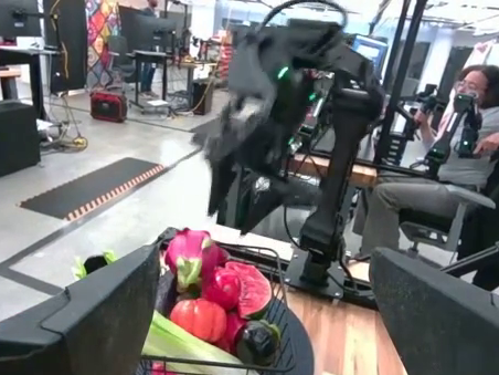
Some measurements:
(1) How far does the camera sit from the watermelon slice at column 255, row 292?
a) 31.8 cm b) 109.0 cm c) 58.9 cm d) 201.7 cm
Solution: c
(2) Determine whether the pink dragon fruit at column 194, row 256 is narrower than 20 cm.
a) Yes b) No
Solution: a
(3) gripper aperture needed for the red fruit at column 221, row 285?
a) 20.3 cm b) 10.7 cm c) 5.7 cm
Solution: c
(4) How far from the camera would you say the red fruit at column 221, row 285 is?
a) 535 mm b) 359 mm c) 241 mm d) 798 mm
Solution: a
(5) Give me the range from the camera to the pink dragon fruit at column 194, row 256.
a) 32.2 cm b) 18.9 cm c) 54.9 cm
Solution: c
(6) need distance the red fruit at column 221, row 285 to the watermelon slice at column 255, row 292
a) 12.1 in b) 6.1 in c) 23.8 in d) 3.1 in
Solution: d
